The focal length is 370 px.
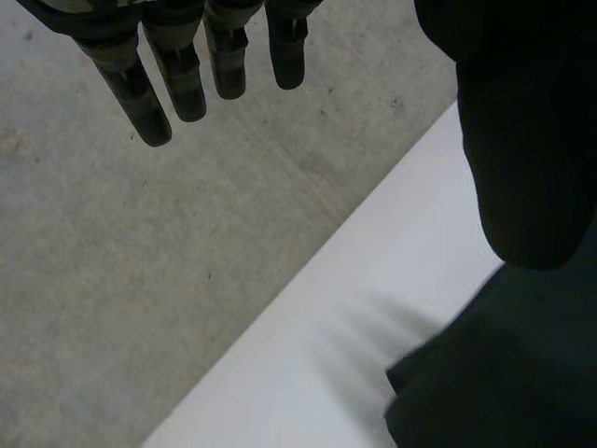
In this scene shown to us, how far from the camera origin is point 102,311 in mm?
514

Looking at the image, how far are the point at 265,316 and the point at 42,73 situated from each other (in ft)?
1.478

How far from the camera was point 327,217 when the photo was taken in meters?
0.601

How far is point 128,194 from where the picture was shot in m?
0.514

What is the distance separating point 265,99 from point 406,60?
0.854ft

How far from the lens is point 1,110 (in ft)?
1.531

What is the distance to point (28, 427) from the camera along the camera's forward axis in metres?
0.498

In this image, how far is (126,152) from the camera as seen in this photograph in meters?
0.510

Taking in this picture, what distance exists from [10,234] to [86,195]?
0.105m

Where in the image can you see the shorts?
(494,383)

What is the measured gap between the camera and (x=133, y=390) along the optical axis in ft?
1.748

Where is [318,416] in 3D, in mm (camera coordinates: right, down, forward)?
(18, 180, 346)

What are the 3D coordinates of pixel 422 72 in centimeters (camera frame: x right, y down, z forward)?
(21.4, -27.0, 63.5)

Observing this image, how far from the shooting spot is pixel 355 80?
1.971 ft

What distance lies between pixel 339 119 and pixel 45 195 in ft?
1.445
